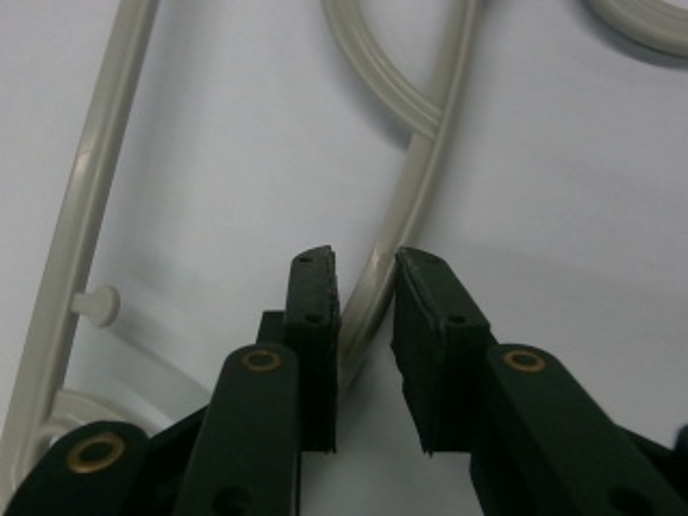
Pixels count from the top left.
**Question:** What depth would a depth sensor at the camera report for pixel (383, 50)?
**Answer:** 13.3 centimetres

**Question:** Does pixel (183, 76) appear deeper in the image than pixel (54, 426)? Answer yes or no.
**Answer:** yes

**Question:** Let me know the depth of pixel (224, 280).
**Answer:** 12.5 centimetres

**Question:** Need depth of pixel (375, 461) from the camera.
**Answer:** 10.8 centimetres

**Question:** how far behind pixel (684, 420), depth-wise, is pixel (523, 97)?
**Answer:** 2.3 centimetres

**Question:** Tell me how far it is between pixel (375, 461) and pixel (684, 420).
**Answer:** 6.6 centimetres

**Question:** So how far is pixel (224, 280) from pixel (183, 76)?
**Answer:** 6.8 centimetres

